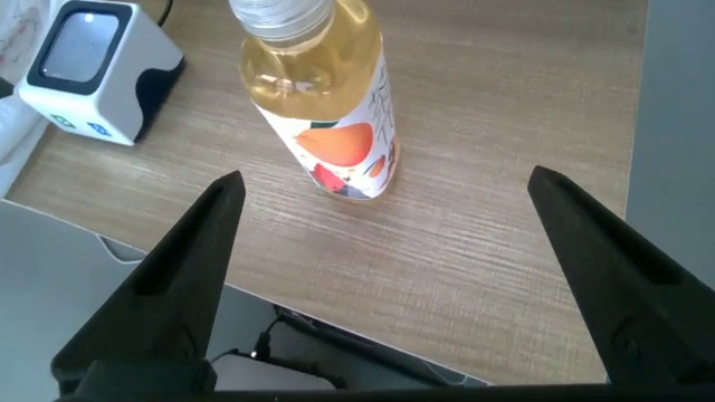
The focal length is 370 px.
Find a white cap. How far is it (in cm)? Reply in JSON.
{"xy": [276, 20], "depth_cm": 12.9}
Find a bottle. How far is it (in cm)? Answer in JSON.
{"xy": [314, 68], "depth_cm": 14.7}
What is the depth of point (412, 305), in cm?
24.6
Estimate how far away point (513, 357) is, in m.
0.224
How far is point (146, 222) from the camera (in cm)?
30.9
